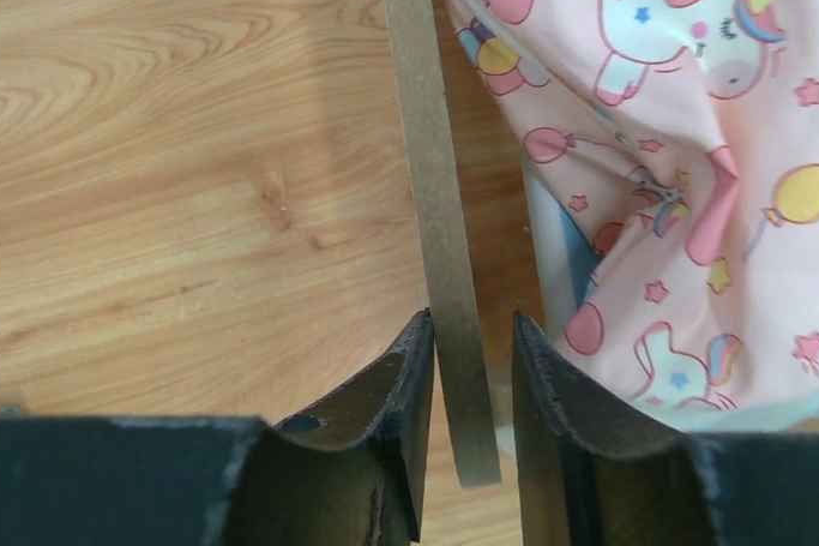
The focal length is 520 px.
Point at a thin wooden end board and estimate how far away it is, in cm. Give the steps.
Location: (438, 197)
Opposite edges: (419, 229), (464, 223)
Apparent span = √((464 − 419)² + (229 − 223)²) = 45 px
Actual span ≈ 1.2 cm
Depth = focal length × actual span / apparent span = 520 × 1.2 / 45 = 13.9 cm
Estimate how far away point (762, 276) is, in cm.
13.5
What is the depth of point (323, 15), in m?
0.28
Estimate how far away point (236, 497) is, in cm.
3.1
